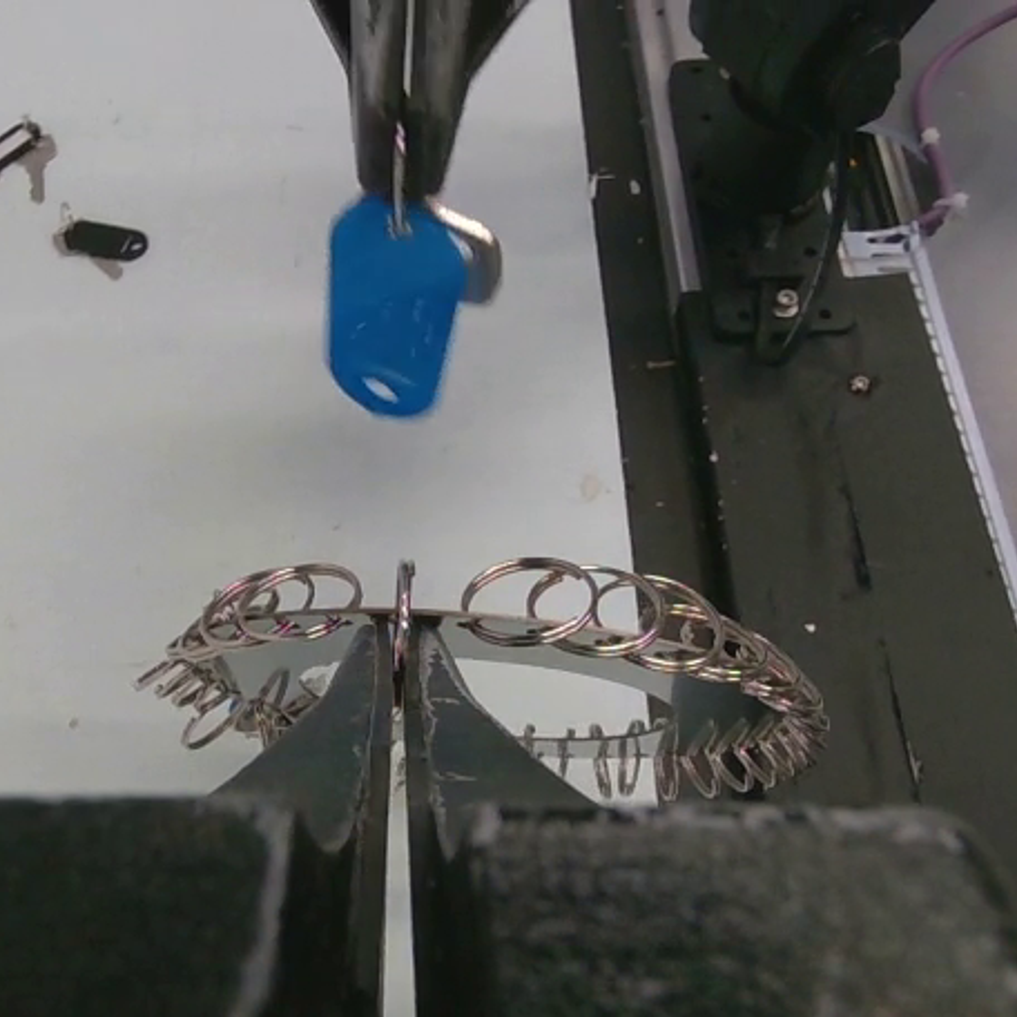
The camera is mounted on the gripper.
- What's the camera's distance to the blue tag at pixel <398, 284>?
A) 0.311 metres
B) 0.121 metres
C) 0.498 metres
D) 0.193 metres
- B)
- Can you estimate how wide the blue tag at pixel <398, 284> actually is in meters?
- 0.018 metres.
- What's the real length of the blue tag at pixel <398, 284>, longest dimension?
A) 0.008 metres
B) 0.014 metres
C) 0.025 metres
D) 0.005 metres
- C)
